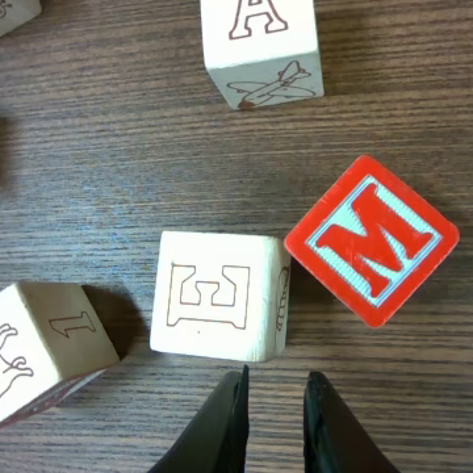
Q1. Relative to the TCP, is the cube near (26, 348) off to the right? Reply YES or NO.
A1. NO

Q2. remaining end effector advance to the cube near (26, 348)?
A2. 16 millimetres

